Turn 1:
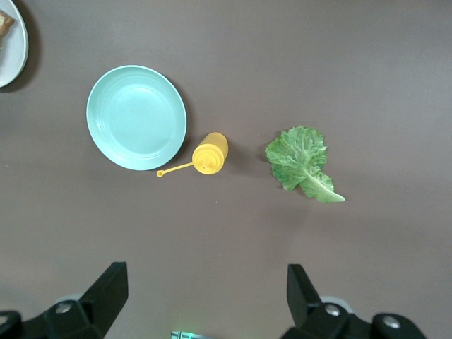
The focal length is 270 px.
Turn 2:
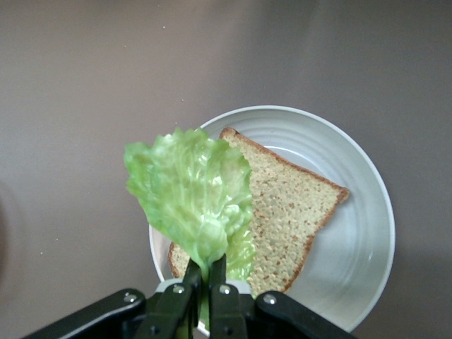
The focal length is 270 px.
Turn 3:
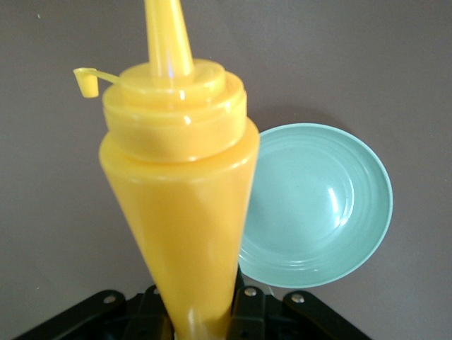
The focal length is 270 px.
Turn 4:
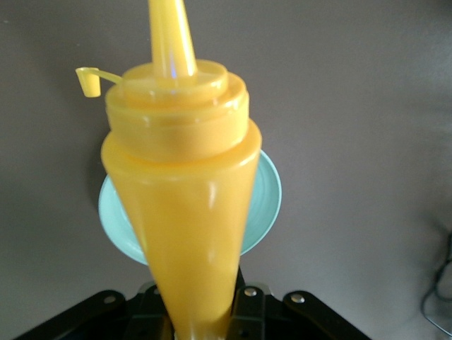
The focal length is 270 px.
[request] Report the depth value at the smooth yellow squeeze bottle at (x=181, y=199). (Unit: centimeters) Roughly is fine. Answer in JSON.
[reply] {"result_cm": 6}
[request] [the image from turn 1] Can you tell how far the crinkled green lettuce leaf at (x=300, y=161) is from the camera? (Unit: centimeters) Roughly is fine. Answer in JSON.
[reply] {"result_cm": 52}
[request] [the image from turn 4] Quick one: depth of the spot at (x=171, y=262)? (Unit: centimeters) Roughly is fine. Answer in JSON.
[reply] {"result_cm": 8}
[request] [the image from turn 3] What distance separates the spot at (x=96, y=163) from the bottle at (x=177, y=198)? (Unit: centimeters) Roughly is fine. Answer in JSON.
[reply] {"result_cm": 30}
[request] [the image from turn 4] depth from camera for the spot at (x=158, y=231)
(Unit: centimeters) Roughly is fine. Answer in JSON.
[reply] {"result_cm": 7}
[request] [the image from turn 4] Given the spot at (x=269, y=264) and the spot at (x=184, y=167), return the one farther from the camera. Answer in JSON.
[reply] {"result": "spot at (x=269, y=264)"}
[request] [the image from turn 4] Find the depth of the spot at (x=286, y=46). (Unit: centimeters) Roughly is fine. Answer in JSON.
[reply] {"result_cm": 26}
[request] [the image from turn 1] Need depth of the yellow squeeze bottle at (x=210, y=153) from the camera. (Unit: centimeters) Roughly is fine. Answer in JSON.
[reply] {"result_cm": 40}
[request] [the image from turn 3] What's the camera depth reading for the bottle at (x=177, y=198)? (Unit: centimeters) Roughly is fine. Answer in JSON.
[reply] {"result_cm": 7}
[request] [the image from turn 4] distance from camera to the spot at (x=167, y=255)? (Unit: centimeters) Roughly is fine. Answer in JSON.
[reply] {"result_cm": 7}
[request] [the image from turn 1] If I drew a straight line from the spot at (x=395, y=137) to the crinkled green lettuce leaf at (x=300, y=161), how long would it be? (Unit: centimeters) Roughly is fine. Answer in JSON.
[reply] {"result_cm": 18}
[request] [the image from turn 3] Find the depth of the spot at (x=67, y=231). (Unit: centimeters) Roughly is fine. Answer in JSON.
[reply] {"result_cm": 36}
